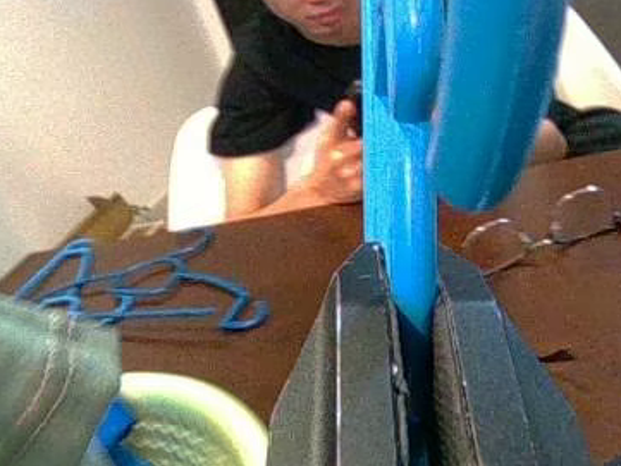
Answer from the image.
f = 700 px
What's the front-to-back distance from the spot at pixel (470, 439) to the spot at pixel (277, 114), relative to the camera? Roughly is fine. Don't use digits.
eighty-three centimetres
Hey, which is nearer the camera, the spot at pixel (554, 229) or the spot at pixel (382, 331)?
the spot at pixel (382, 331)
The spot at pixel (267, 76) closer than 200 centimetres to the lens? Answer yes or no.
yes
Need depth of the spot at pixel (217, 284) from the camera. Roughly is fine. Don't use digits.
sixty-four centimetres
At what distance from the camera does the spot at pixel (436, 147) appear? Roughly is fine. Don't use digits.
six centimetres
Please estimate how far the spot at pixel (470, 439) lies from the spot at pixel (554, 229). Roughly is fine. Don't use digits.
forty-seven centimetres
